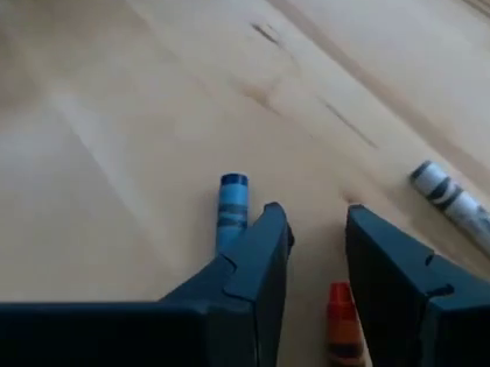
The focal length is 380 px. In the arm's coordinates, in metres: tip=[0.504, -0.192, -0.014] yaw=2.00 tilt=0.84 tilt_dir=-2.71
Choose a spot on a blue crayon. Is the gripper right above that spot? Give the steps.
Blue crayon: pixel (232, 206)
Where the gripper would land: (318, 221)
Gap right in the image ≈ -0.023 m
Gap up in the image ≈ -0.003 m
Image right, in the arm's axes = (cos(yaw), sin(yaw)) = (cos(2.00), sin(2.00)) = (-0.416, 0.909)
Image up, in the arm's axes = (-sin(yaw), cos(yaw)) = (-0.909, -0.416)
Move = gap right × image right + gap up × image up = -0.023 × (-0.416, 0.909) + (-0.003) × (-0.909, -0.416) = (0.012, -0.020) m
Target = tip + move = (0.504, -0.192) + (0.012, -0.020) = (0.516, -0.212) m
Length of the move = √(0.012² + (-0.020)²) = 0.023 m
Lined up (within 0.02 m)? 0.023 ≥ 0.02, so no
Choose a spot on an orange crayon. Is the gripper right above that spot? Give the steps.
Orange crayon: pixel (340, 319)
Where the gripper would land: (318, 221)
Gap right in the image ≈ 0.003 m
Gap up in the image ≈ -0.028 m
Image right, in the arm's axes = (cos(yaw), sin(yaw)) = (cos(2.00), sin(2.00)) = (-0.416, 0.909)
Image up, in the arm's axes = (-sin(yaw), cos(yaw)) = (-0.909, -0.416)
Move = gap right × image right + gap up × image up = 0.003 × (-0.416, 0.909) + (-0.028) × (-0.909, -0.416) = (0.024, 0.014) m
Target = tip + move = (0.504, -0.192) + (0.024, 0.014) = (0.528, -0.178) m
Length of the move = √(0.024² + 0.014²) = 0.028 m
Lined up (within 0.02 m)? 0.028 ≥ 0.02, so no
